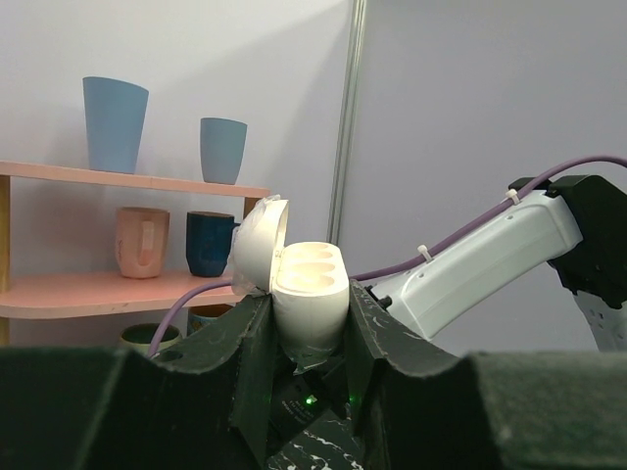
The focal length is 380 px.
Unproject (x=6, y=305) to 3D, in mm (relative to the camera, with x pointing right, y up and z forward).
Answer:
(-362, -78, 443)

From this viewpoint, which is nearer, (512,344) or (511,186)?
(511,186)

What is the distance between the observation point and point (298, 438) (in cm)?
56.7

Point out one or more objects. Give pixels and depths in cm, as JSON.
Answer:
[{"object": "open charging case", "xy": [312, 279], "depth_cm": 11.5}]

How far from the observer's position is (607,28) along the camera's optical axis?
0.649 metres

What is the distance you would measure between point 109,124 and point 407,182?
67.0 centimetres

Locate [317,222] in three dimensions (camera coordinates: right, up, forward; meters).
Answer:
(0.008, 0.045, 1.083)

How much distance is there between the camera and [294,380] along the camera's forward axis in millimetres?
325

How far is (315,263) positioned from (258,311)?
26 millimetres

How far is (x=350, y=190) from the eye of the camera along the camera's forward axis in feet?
3.560

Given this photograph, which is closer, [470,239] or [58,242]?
[470,239]

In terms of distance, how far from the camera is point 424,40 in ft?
2.973

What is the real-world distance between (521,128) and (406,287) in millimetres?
607

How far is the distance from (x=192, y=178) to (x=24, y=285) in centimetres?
35.8

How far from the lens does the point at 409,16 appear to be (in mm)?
936

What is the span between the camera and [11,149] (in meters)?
0.562

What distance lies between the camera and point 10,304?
0.447 m
